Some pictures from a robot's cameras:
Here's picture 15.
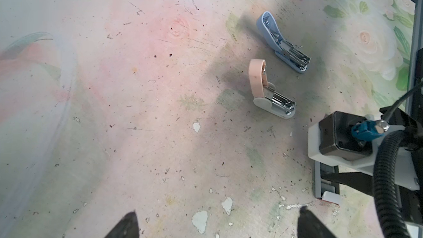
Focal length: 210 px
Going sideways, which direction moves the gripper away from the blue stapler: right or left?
left
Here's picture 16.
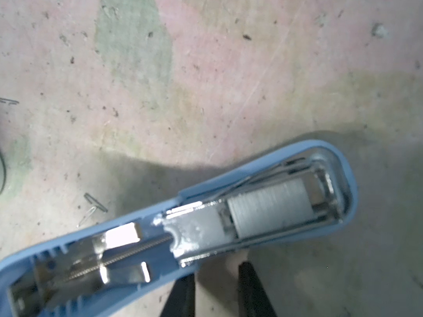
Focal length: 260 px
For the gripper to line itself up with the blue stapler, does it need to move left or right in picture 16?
left
